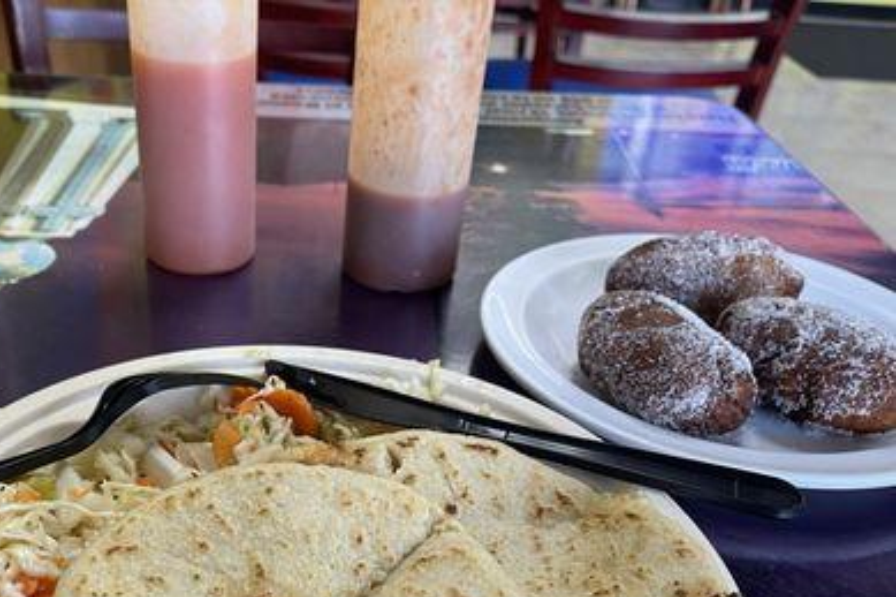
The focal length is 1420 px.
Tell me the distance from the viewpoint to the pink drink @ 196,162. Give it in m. ~0.588 m
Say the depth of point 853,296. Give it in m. ~0.588 m
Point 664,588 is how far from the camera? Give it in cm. ~39.1 cm
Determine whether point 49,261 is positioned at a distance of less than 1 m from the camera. yes
